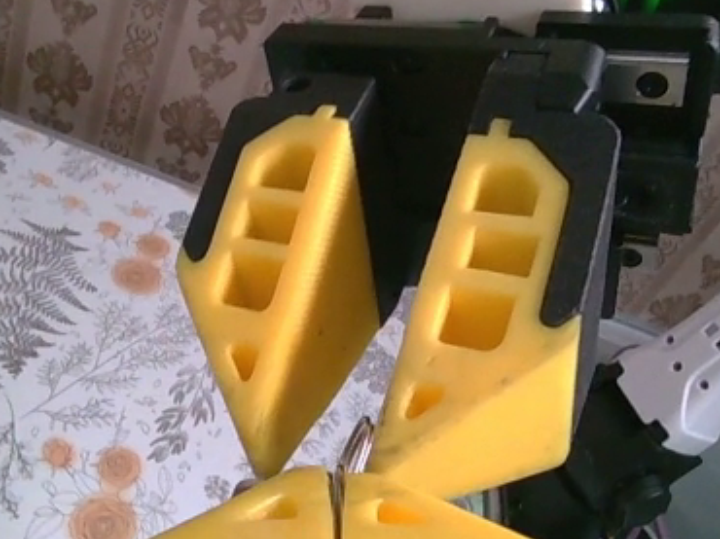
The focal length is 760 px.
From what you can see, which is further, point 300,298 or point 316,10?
point 316,10

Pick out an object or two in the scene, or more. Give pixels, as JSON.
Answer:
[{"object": "keyring", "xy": [357, 450]}]

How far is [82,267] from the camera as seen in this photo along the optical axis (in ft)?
1.941

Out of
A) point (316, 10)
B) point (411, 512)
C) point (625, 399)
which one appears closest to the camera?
point (411, 512)

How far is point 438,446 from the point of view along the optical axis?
11.2 centimetres

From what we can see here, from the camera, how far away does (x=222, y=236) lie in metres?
0.136

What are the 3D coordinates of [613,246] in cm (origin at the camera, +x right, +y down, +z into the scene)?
(5.5, -0.5, 16.8)

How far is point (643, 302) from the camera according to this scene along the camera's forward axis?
852 millimetres

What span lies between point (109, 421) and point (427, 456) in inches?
17.15

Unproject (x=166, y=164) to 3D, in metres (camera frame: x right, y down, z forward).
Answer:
(-0.205, -0.111, 0.791)

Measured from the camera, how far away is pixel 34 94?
0.754 m

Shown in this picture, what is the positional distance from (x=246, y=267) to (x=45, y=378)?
1.398 ft

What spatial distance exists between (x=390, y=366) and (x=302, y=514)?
0.573 m

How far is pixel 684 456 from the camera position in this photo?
0.478 m

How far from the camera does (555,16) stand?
0.503 feet

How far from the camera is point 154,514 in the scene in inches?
18.50

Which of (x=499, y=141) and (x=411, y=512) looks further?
(x=499, y=141)

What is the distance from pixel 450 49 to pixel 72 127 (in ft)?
2.338
